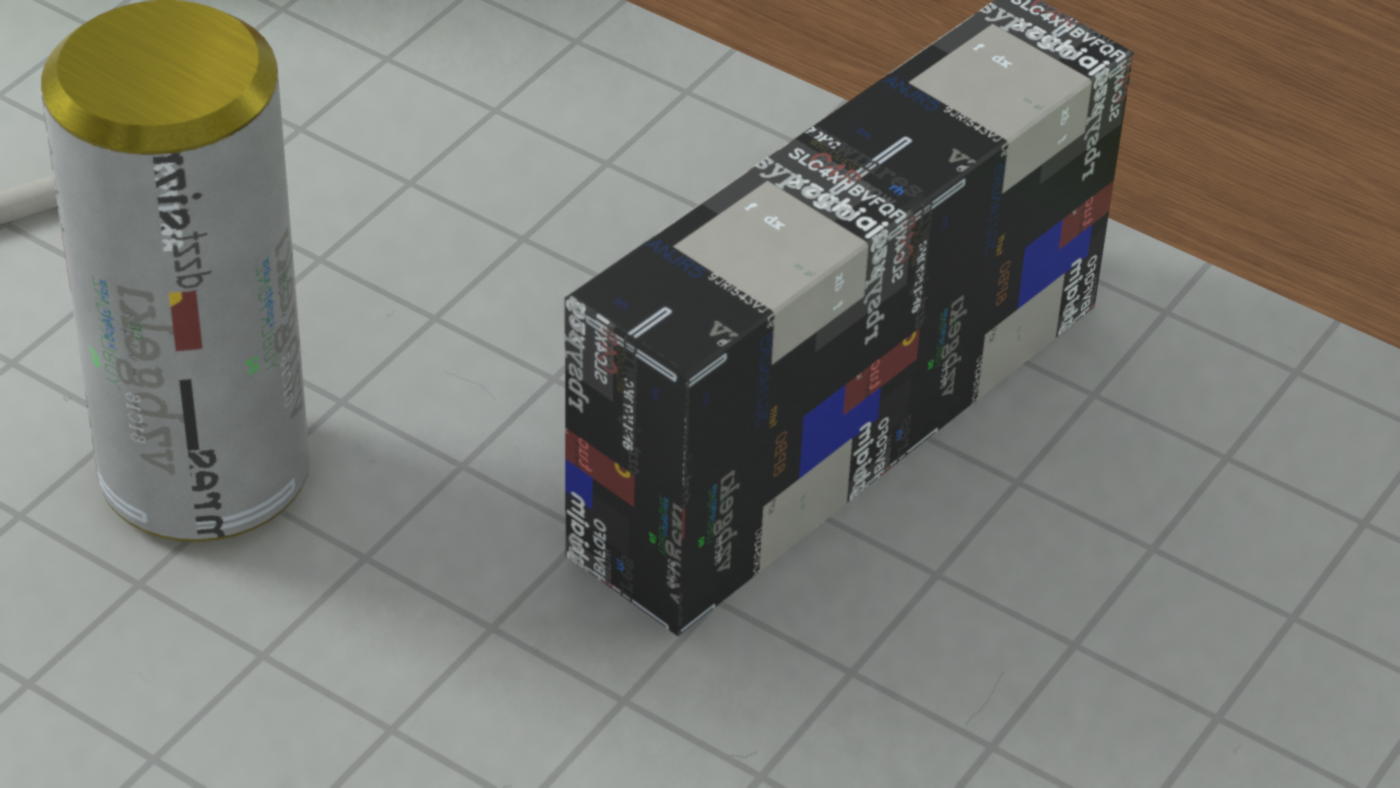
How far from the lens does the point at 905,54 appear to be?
2282 millimetres

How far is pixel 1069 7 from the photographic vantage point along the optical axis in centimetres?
232.5

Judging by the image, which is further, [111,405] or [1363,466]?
[1363,466]

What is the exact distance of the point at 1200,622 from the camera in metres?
0.80

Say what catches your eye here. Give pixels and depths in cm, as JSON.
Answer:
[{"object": "box", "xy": [836, 306], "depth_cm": 76.9}]

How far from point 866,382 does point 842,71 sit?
1483 mm

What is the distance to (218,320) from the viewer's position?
75.9 cm

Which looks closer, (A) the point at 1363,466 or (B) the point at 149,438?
(B) the point at 149,438

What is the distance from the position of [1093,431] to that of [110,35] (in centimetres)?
27.5

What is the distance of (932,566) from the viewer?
814 millimetres

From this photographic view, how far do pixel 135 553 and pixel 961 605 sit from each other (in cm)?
20.4

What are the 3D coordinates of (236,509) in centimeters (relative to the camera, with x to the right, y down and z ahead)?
(-11.4, 2.8, 80.3)

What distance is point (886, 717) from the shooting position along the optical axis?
2.554ft

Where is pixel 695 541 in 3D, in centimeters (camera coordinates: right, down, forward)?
(-0.1, 3.5, 77.5)

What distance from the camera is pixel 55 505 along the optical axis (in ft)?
2.69

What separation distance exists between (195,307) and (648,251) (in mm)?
105

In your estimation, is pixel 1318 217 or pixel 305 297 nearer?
pixel 305 297

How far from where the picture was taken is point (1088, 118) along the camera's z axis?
820 millimetres
